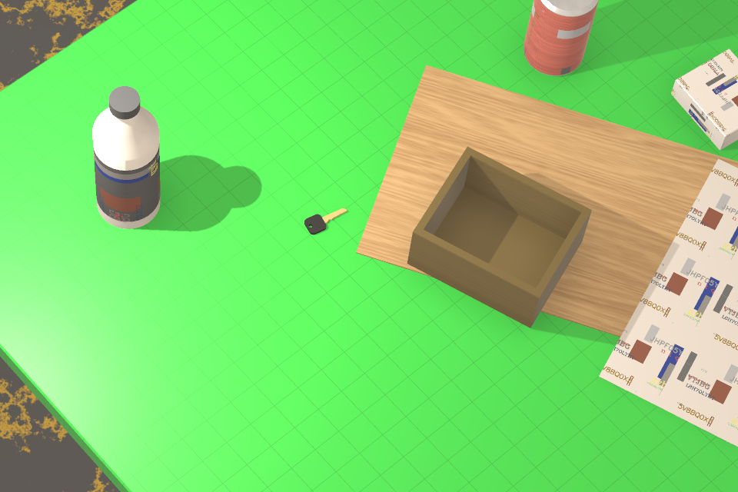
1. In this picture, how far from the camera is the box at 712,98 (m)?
2.5 meters
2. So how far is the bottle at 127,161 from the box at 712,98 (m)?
0.6 meters
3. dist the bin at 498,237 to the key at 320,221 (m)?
0.2 meters
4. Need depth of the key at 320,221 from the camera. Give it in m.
2.4 meters
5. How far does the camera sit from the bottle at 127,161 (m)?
2.3 meters
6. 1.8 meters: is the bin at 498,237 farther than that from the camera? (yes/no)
yes
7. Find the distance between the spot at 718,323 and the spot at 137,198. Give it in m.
0.6 meters
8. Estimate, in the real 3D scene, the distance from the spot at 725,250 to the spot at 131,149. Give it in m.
0.6 meters
